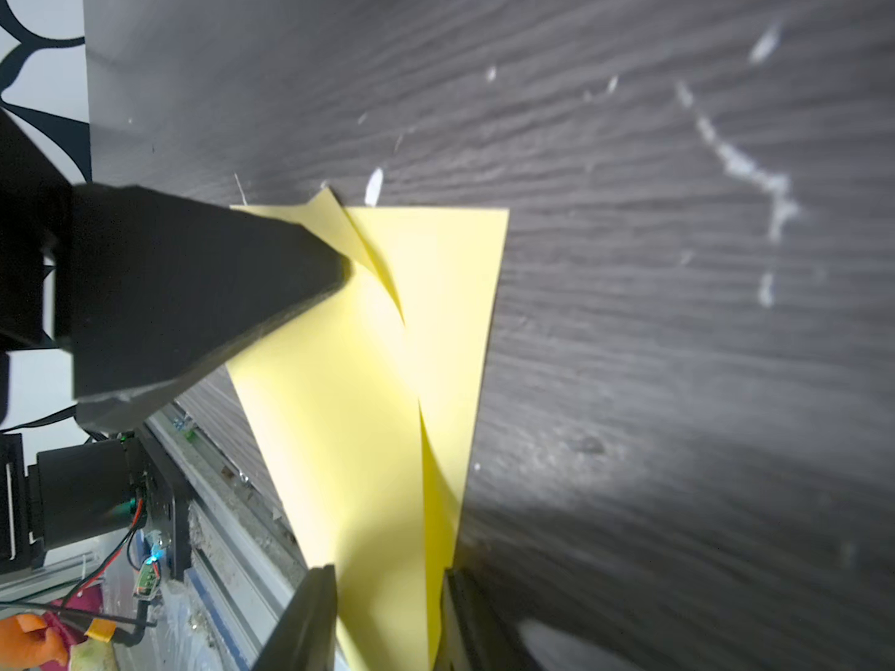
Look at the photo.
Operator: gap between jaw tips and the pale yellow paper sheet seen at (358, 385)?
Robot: Distance is 47 millimetres.
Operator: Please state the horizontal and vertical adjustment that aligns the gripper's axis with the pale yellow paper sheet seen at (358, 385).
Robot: It's 12 millimetres left and 30 millimetres up in the gripper's frame.
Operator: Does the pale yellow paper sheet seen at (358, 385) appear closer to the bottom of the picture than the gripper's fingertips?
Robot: No.
